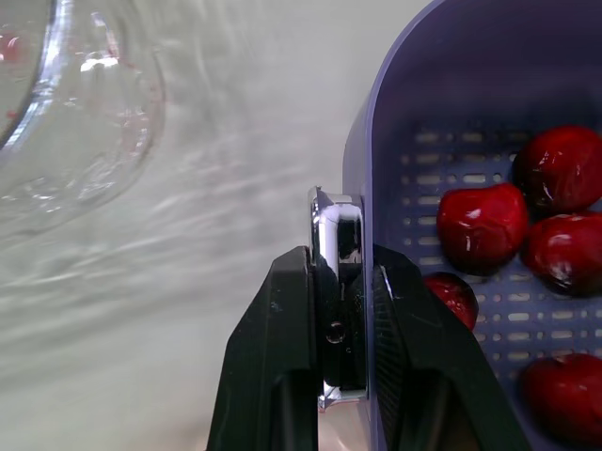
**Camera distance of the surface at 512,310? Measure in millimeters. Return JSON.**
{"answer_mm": 131}

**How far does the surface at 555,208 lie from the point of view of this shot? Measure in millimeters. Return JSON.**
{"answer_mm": 119}

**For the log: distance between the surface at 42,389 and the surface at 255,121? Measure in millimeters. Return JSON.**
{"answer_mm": 131}

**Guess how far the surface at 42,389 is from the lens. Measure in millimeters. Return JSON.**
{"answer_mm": 140}

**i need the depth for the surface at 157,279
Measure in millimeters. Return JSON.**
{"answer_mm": 140}

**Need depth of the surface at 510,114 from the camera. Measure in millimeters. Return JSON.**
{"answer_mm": 128}

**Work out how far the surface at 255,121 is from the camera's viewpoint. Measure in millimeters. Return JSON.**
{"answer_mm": 135}

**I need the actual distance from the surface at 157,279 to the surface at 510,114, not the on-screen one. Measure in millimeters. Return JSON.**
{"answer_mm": 142}

